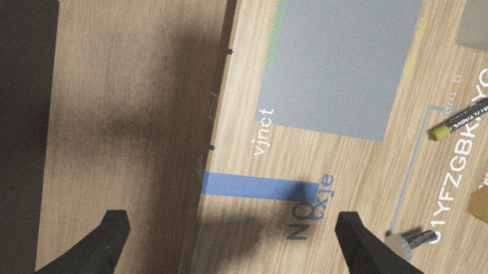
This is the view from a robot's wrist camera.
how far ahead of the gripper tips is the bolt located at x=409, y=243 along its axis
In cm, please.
3.6 cm.
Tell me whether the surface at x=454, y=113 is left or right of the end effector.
Right.
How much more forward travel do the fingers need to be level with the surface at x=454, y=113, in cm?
8.3 cm.
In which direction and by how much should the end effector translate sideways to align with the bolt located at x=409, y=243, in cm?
Right by 12.3 cm.
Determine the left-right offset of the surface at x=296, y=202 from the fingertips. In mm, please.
Right by 39 mm.
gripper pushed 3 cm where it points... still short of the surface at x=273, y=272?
No.
